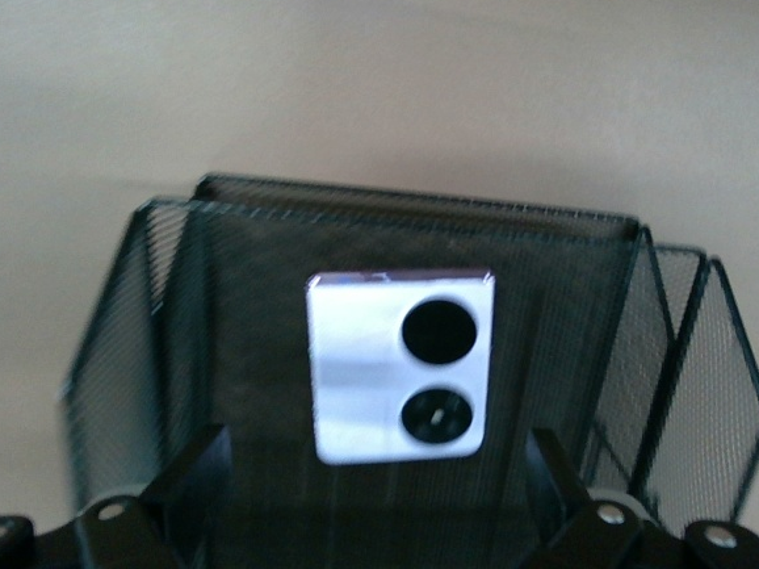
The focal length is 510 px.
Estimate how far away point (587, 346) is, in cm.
31.3
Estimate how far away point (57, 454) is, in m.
0.300
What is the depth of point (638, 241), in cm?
28.8
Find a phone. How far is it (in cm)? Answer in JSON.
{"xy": [402, 364], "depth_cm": 20.8}
